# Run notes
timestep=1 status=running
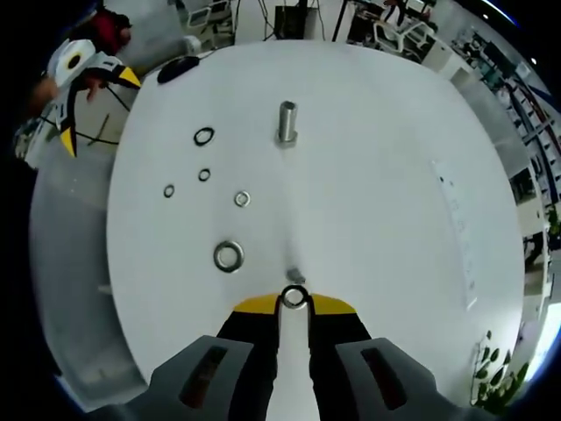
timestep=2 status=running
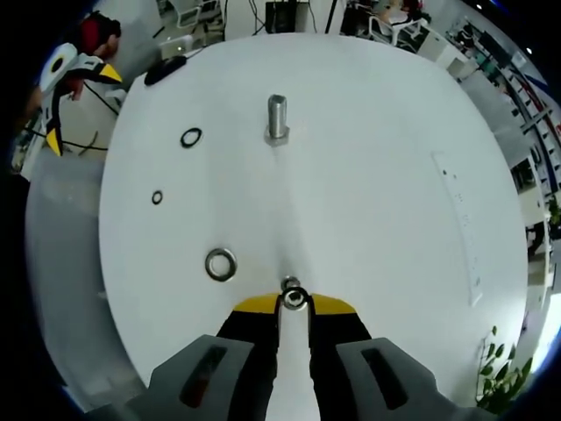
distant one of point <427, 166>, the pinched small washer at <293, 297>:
Point <427, 166>
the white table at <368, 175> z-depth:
218 mm
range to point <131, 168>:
204 mm
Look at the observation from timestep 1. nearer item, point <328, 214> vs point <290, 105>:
Point <290, 105>
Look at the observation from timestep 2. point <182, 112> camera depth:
229 mm
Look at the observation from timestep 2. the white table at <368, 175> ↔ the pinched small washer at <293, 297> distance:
176 mm
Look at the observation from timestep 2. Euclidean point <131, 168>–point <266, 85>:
251 mm
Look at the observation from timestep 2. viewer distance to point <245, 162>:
212 mm
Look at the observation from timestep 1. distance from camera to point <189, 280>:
187 mm
